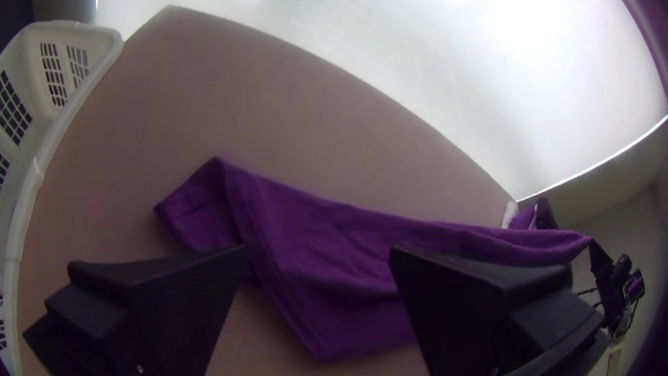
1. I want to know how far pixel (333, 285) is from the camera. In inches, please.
9.8 inches
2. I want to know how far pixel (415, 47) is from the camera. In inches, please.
17.1 inches
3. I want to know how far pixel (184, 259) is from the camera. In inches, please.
2.6 inches
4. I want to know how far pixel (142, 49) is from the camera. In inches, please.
8.9 inches
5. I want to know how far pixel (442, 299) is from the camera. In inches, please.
2.6 inches
